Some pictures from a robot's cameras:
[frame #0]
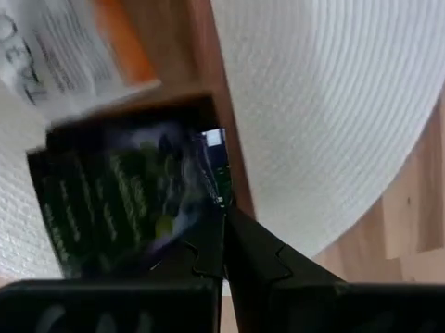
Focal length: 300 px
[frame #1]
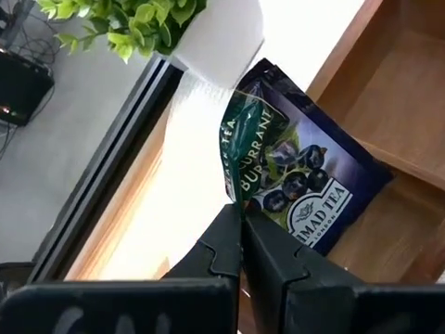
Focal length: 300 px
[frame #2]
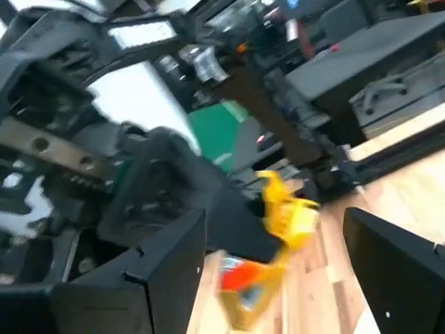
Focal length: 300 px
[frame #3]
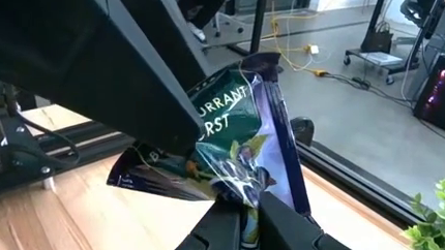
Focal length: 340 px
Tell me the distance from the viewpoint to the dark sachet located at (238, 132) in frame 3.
Around 9.8 cm.
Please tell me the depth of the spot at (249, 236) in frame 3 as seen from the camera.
Around 8.8 cm.
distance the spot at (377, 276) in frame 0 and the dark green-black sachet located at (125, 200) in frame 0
Around 19.8 cm.
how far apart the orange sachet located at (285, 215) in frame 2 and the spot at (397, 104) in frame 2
Around 292.5 cm.
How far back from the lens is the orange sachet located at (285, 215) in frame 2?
Around 14.0 cm.
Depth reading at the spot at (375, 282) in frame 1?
Around 13.9 cm.
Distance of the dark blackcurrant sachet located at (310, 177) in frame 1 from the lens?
Around 10.9 cm.
